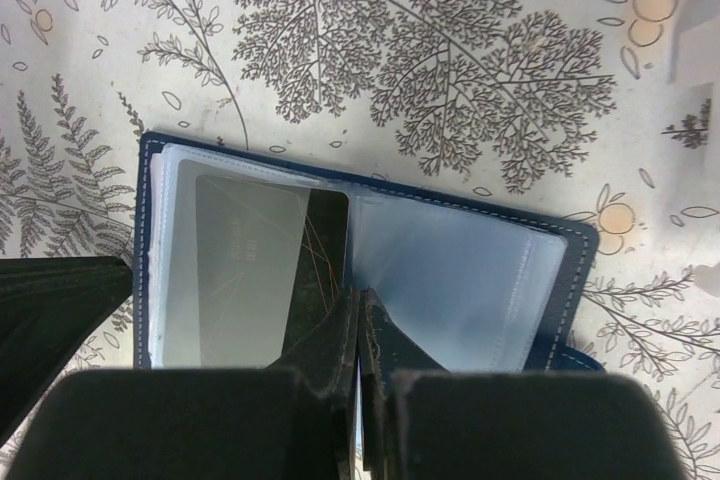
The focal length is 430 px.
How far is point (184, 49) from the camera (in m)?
0.15
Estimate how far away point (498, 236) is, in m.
0.14
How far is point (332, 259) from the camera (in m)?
0.15
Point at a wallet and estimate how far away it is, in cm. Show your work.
Position in the image: (268, 232)
Edges: (135, 249), (593, 256)
Size in pixels = sqrt((593 - 135)^2 + (256 - 249)^2) = 458 px
Physical size ≈ 16.5 cm
Depth = focal length * physical size / size in pixels = 430 * 16.5 / 458 = 15.5 cm
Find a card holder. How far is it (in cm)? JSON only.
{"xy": [506, 257], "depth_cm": 14.0}
